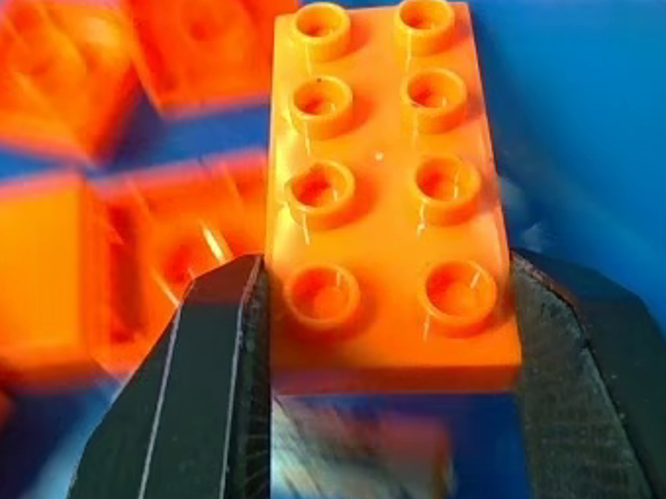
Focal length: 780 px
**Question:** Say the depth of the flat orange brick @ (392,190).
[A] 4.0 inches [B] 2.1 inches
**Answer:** [A]

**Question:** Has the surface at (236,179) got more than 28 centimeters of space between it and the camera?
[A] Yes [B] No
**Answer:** [B]

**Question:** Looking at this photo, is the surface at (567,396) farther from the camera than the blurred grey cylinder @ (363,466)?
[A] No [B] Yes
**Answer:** [A]

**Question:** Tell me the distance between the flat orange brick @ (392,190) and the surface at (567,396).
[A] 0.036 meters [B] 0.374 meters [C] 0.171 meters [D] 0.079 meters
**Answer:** [A]

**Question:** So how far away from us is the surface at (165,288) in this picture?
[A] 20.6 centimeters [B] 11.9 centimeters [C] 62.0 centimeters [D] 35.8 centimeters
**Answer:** [B]

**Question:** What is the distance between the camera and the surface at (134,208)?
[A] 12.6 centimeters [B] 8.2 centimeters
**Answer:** [A]

